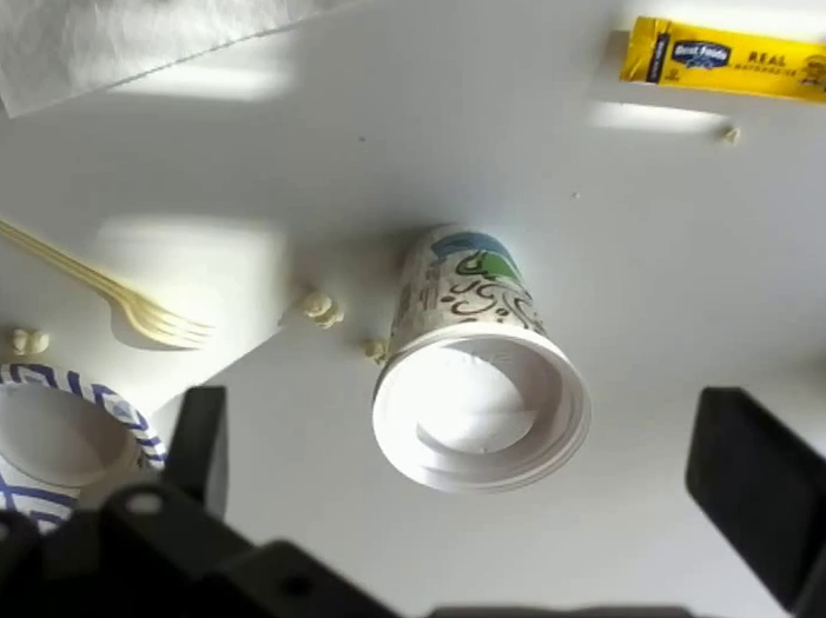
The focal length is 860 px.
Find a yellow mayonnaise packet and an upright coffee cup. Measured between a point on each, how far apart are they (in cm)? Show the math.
Yellow mayonnaise packet: pixel (747, 62), depth ≈ 38.8 cm
Upright coffee cup: pixel (471, 283), depth ≈ 39.7 cm
Gap in the image plane ≈ 15.7 cm
Depth gap = 39.7 − 38.8 = 0.9 cm
Total distance = √(gap in the image plane² + depth gap²) = √(15.7² + 0.9²) = 15.7 cm
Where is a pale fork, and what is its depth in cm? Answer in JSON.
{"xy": [152, 317], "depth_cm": 49.9}
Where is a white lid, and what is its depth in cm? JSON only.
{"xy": [476, 407], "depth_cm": 39.0}
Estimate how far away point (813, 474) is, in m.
0.12
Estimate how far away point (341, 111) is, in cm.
42.8
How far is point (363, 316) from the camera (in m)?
0.50
